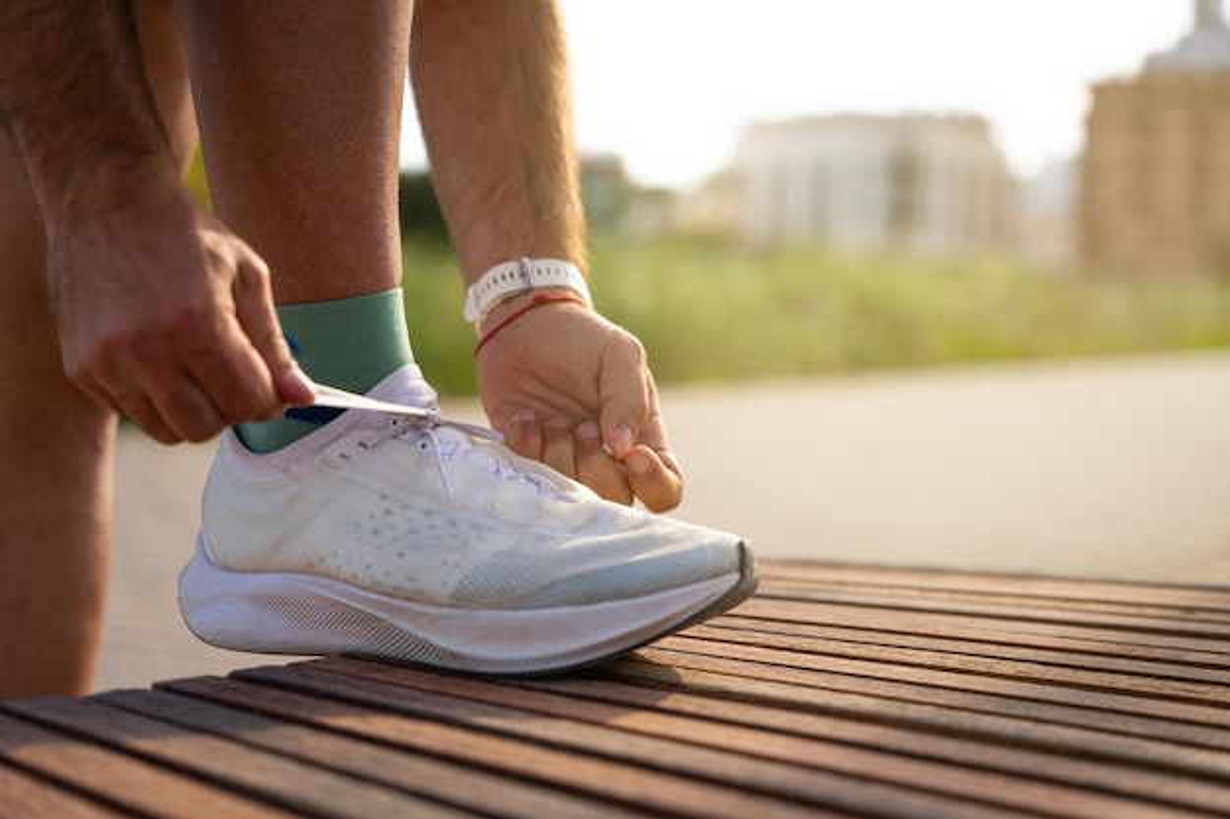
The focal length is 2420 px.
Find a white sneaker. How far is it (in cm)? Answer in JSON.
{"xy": [439, 554], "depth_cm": 120.3}
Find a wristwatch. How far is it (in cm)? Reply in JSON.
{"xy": [521, 283], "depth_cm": 143.1}
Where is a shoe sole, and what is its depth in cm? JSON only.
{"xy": [435, 627], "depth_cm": 120.8}
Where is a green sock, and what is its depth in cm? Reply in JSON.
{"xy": [336, 356], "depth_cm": 124.0}
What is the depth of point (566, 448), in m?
1.375
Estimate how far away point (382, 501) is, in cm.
121.9
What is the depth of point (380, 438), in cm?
123.1
